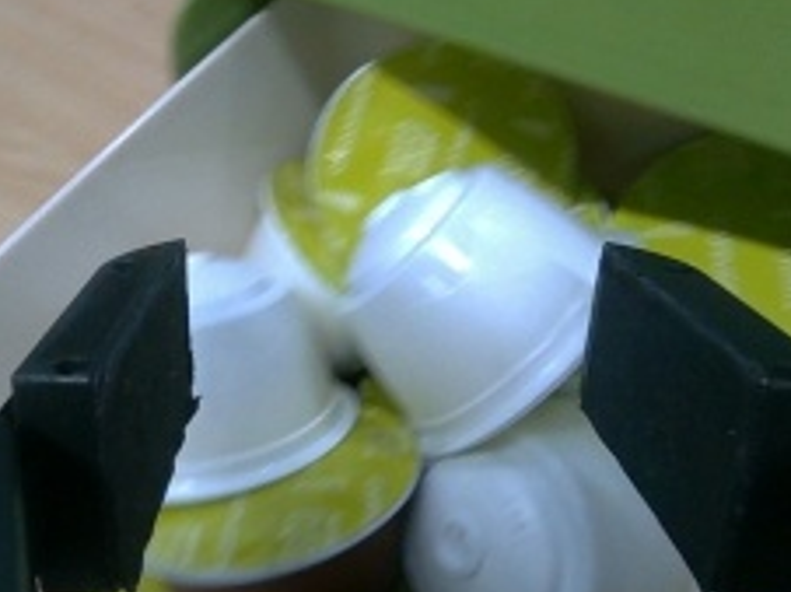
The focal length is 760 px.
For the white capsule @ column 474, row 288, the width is 0.042 meters.
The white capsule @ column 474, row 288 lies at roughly 0.116 meters from the camera.
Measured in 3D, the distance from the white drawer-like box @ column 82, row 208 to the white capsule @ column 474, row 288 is 0.070 meters.
